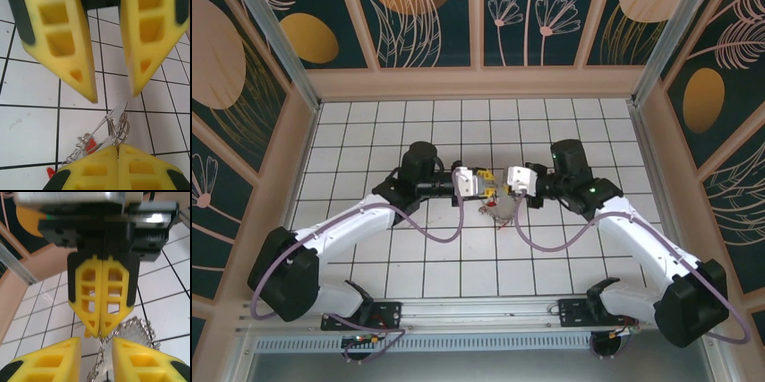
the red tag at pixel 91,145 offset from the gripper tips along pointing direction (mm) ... 152
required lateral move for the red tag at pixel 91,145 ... left
